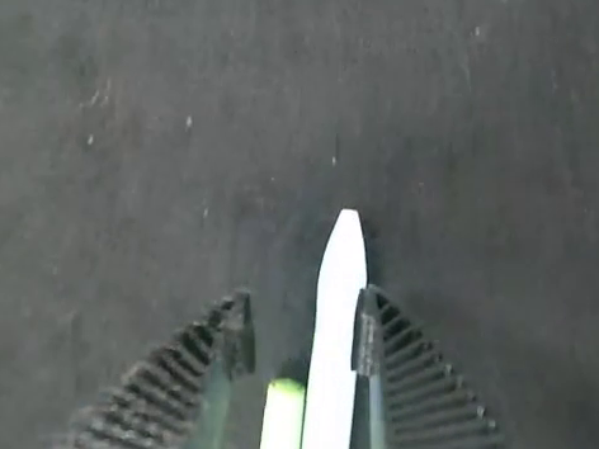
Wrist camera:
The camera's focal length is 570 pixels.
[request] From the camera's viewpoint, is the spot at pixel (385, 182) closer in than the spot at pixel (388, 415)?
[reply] No.
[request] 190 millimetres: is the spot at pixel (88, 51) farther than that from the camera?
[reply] No.
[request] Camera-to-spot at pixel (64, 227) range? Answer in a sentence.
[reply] It's about 141 millimetres away.
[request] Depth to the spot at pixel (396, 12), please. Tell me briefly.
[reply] About 129 millimetres.
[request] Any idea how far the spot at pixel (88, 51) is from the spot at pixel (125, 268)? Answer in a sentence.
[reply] That's roughly 52 millimetres.
